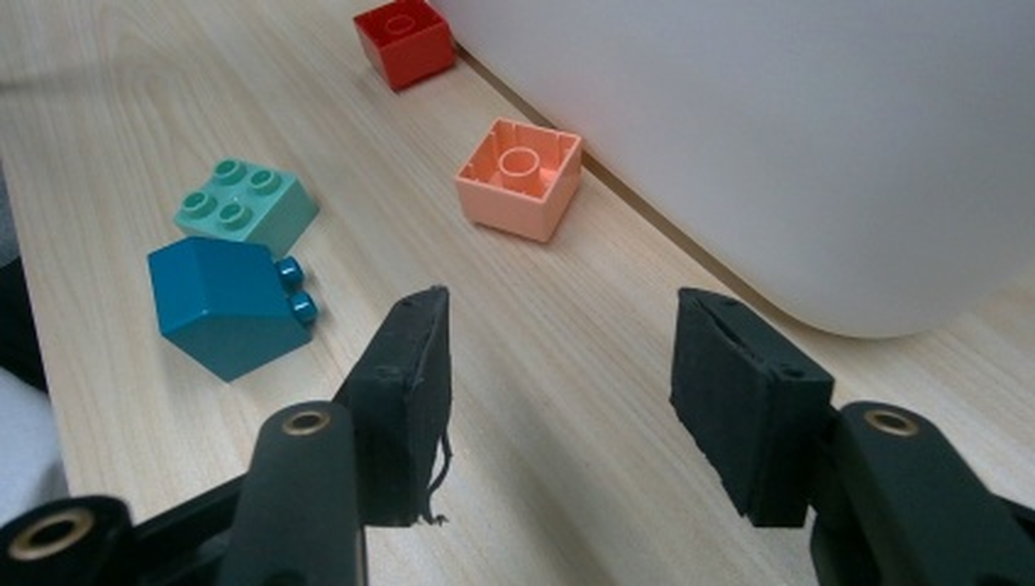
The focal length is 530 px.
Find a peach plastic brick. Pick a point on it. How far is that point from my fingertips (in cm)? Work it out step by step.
Where the fingertips would meet: pixel (558, 323), depth ≈ 11.2 cm
Peach plastic brick: pixel (518, 177), depth ≈ 16.8 cm
Ahead = object depth - fingertip depth = 16.8 - 11.2 = 5.6 cm
Right of the fingertips ≈ -0.8 cm
Down from the fingertips ≈ -4.3 cm
Straight-line distance = √(ahead² + right² + down²) = √(5.6² + (-0.8)² + (-4.3)²) = 7.1 cm
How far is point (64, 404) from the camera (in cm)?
16.4
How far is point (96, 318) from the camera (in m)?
0.181
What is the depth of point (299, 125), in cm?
22.8
